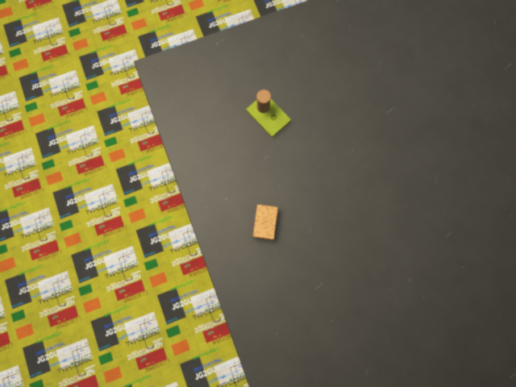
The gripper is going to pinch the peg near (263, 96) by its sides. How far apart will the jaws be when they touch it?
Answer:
2.4cm.
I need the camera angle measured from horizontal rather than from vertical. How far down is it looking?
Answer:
80 degrees.
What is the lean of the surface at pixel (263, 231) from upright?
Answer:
90 degrees.
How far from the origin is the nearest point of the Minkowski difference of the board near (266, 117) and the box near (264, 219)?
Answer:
13.1cm.
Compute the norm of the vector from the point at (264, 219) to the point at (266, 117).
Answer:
19.3cm.
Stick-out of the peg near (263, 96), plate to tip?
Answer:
4.7cm.
